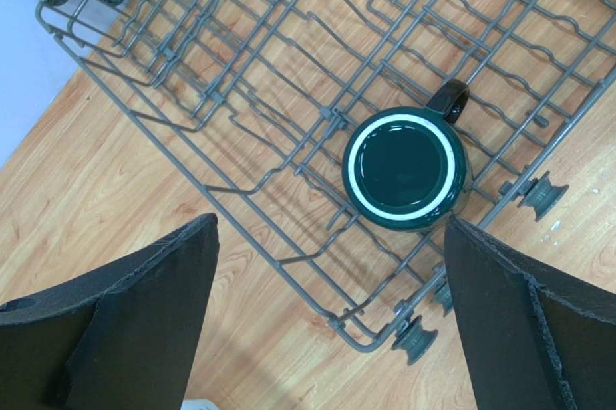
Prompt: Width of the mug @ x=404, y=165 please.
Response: 0.079 meters.

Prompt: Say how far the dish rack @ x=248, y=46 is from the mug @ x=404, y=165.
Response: 0.239 meters.

